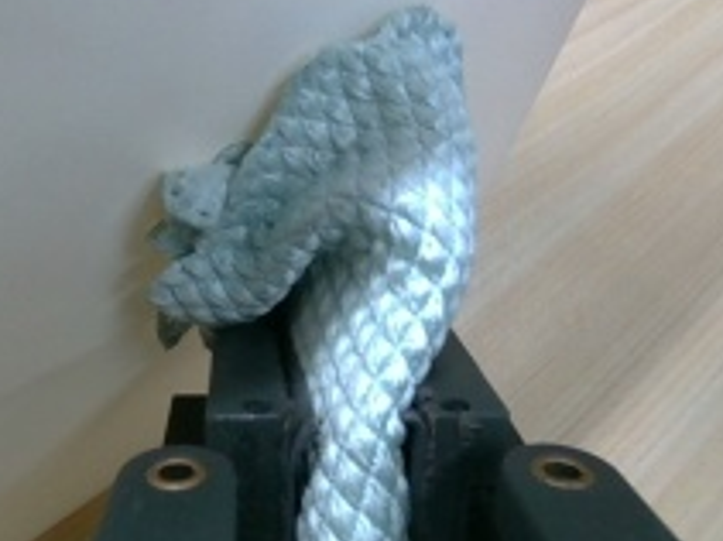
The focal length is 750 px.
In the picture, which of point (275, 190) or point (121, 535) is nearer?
point (121, 535)

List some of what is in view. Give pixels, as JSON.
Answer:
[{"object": "grey-white braided rope", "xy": [344, 234]}]

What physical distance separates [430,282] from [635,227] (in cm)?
14.0

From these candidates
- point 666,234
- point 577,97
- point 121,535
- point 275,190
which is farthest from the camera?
point 577,97

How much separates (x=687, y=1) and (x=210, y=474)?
0.26 meters

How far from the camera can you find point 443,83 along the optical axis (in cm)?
8.9

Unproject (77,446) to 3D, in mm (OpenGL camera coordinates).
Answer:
(-45, -28, -113)

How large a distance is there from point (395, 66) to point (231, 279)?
31 millimetres

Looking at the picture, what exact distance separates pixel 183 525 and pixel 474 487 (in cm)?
3.2

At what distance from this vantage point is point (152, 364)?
109mm

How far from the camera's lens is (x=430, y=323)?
0.09 m

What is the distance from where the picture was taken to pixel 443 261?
85mm

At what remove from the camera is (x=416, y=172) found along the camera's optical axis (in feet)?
0.28

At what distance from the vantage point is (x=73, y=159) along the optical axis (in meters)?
0.07

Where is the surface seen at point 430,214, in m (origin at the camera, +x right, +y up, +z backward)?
(0.007, 0.006, -0.085)

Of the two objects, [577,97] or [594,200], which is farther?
[577,97]

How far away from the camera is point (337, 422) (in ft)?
0.27

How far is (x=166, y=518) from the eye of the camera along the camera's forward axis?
0.06m
